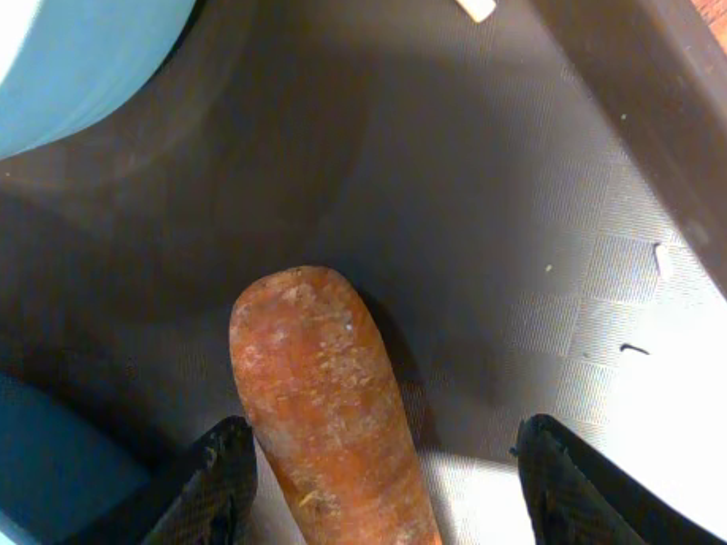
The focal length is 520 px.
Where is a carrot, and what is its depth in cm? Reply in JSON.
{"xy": [312, 369], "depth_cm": 7.8}
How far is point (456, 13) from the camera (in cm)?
8.8
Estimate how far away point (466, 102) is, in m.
0.091
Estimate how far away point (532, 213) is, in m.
0.093
